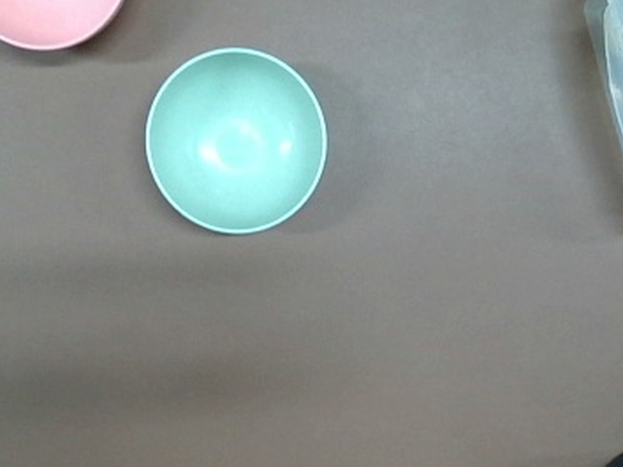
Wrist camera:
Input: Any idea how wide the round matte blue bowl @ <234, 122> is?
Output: About 13.6 centimetres
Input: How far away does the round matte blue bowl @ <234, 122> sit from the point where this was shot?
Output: About 54.2 centimetres
